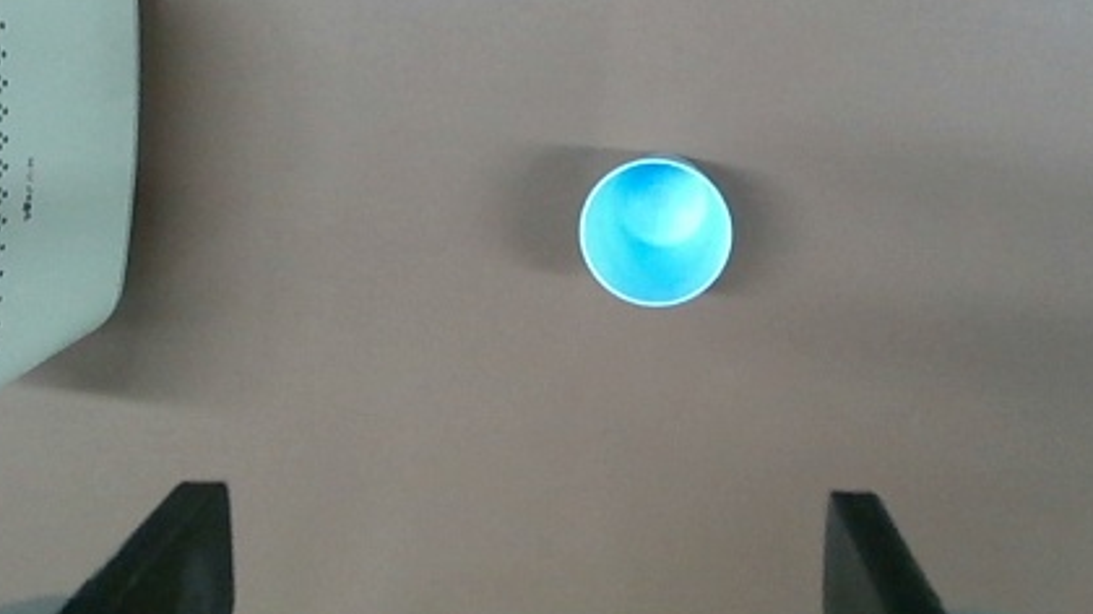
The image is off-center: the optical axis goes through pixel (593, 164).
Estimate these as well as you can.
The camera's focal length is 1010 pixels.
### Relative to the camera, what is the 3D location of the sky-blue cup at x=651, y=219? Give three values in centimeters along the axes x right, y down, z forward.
(3.4, 3.2, 59.3)

